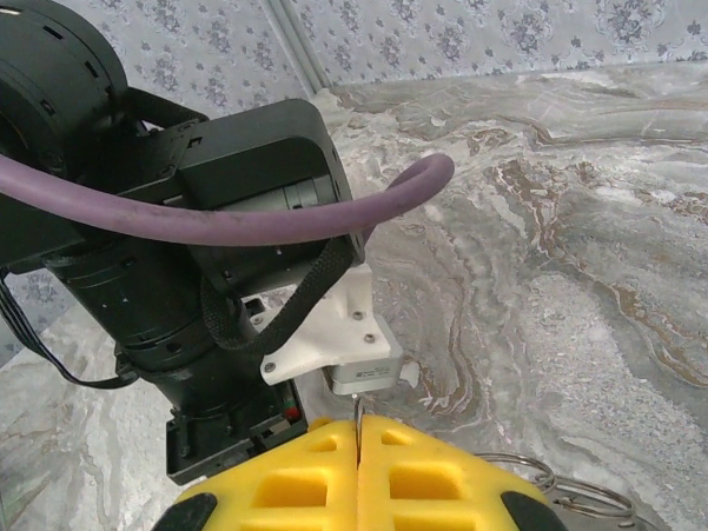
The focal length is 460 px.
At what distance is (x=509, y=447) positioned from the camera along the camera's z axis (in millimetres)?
265

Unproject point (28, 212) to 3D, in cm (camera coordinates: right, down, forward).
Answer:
(-10.1, -1.7, 14.2)

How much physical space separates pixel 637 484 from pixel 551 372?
0.247 feet

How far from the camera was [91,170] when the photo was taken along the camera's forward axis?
167 mm

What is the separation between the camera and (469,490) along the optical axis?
2.54 inches

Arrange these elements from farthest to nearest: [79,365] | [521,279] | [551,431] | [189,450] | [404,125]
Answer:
[404,125]
[79,365]
[521,279]
[551,431]
[189,450]

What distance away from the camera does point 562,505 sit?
23.4cm

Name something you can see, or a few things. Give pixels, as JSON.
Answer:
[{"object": "keyring", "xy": [568, 485]}]

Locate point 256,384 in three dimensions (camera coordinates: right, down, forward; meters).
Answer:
(-0.051, 0.062, 0.238)

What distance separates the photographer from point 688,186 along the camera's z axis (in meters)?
0.343

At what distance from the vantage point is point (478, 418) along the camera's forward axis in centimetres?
28.5

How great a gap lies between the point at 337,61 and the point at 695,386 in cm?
75.8

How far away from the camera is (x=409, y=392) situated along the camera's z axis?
320mm

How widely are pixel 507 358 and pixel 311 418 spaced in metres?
0.147

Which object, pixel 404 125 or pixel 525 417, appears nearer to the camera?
pixel 525 417

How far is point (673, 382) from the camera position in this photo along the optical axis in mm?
253

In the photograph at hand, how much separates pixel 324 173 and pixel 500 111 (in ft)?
1.419

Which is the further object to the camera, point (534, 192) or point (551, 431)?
point (534, 192)
